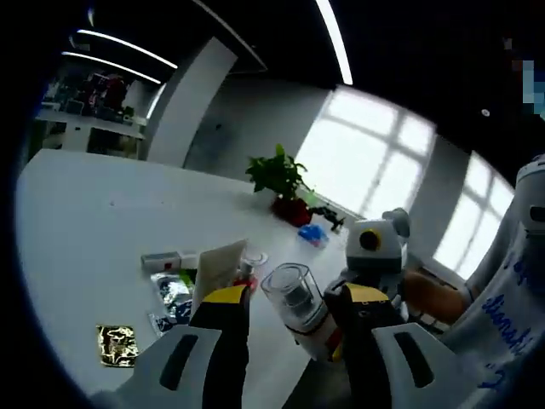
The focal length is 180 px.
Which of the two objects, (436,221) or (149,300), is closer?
(149,300)

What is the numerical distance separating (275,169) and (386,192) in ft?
5.379

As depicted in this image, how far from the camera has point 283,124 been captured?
2405 mm

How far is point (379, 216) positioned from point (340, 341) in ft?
7.378

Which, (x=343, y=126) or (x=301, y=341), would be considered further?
(x=343, y=126)

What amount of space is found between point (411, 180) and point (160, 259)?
2.463 meters

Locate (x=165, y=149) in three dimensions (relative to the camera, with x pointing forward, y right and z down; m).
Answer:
(2.060, -1.813, -0.883)

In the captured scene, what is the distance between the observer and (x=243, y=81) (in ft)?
8.537

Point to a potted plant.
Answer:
(280, 179)

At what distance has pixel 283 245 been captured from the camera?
679mm

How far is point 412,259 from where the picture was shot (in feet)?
3.792

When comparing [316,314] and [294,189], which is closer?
[316,314]

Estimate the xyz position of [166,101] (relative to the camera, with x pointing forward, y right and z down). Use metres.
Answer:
(1.677, -1.674, -1.464)

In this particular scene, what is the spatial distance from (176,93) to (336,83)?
227.6cm

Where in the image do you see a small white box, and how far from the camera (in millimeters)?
[170,261], 279 millimeters

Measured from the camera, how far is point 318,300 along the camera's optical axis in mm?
108

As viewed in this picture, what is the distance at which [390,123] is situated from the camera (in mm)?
1944

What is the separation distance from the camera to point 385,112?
1955mm

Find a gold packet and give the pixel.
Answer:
(117, 345)

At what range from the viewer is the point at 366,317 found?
7.2 centimetres
